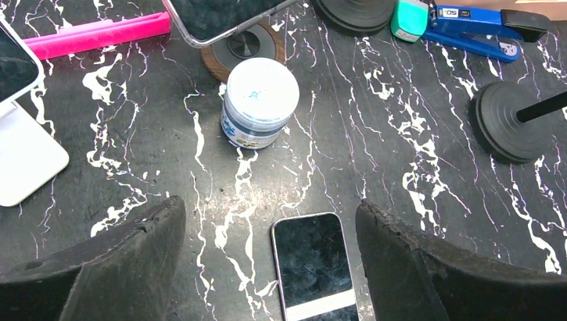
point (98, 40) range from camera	13 inches
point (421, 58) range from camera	17 inches
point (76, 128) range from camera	12 inches
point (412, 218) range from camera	15 inches
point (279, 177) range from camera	14 inches
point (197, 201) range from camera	13 inches
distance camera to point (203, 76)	14 inches
